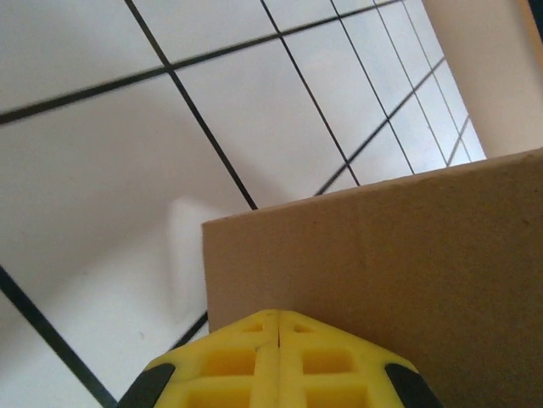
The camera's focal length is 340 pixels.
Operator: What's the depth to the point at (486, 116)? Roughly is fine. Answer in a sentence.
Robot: It's about 55 centimetres away.
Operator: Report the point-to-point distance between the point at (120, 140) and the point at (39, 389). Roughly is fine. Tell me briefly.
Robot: roughly 9 centimetres
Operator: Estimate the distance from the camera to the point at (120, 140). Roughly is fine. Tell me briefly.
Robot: 13 centimetres, roughly.
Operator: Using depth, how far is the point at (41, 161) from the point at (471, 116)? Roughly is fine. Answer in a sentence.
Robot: They're about 62 centimetres apart.
